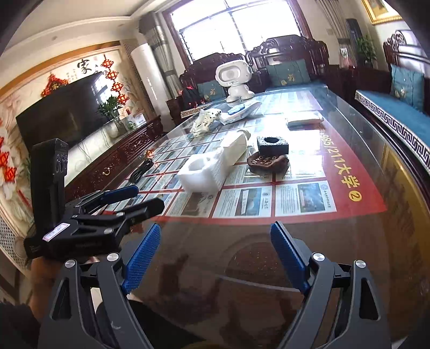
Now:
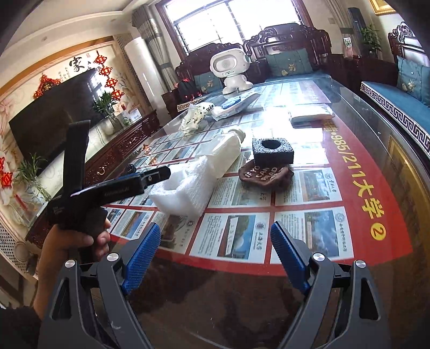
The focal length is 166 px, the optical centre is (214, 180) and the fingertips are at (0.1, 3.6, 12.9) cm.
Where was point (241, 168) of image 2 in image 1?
[249, 157]
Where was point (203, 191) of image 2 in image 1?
[221, 172]
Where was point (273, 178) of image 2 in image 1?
[273, 162]
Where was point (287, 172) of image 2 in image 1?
[284, 159]
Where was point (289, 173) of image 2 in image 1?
[285, 159]
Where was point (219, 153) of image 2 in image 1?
[232, 146]
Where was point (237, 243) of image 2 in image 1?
[249, 206]
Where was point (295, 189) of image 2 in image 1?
[290, 171]
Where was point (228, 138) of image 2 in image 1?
[238, 136]
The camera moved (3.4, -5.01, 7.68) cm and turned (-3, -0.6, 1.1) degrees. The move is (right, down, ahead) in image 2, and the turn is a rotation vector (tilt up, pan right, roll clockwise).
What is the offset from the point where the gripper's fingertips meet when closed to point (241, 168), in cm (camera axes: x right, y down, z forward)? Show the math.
In image 1: (249, 157)
Lens distortion: small
Without the rotation = (249, 157) rotated by (3, 0.6, -1.1) degrees = (251, 147)
Disparity in y = 147 − 168 = -21 px
Pixels from centre = 147 − 180 = -33 px
Depth = (focal length × move down − pixels from centre × move ahead) / disparity = (166 × (-5.01) − (-33) × 7.68) / (-21) = (-831.66 − (-253.44)) / (-21) = -578.22 / (-21) = 27.5 cm
Right of the camera = (x − centre x) × depth / focal length = (241 − 214) × 27.5 / 166 = 4.5 cm
Down from the camera = (y − centre y) × depth / focal length = (168 − 180) × 27.5 / 166 = -2.0 cm
Offset = (right, down, depth) − fingertips = (4.5, -2.0, 27.5) − (0.1, 3.6, 12.9) = (4.4, -5.6, 14.6) cm
Between the fingers? no
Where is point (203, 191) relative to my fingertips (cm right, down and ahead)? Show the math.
In image 1: (221, 172)
Lens distortion: small
Without the rotation = (221, 172) rotated by (3, 0.6, -1.1) degrees = (223, 163)
Disparity in y = 163 − 191 = -28 px
Pixels from centre = 163 − 180 = -17 px
Depth = (focal length × move down − pixels from centre × move ahead) / disparity = (166 × (-5.01) − (-17) × 7.68) / (-28) = (-831.66 − (-130.56)) / (-28) = -701.1 / (-28) = 25.0 cm
Right of the camera = (x − centre x) × depth / focal length = (203 − 214) × 25.0 / 166 = -1.7 cm
Down from the camera = (y − centre y) × depth / focal length = (191 − 180) × 25.0 / 166 = 1.7 cm
Offset = (right, down, depth) − fingertips = (-1.7, 1.7, 25.0) − (0.1, 3.6, 12.9) = (-1.8, -1.9, 12.1) cm
Between the fingers? no
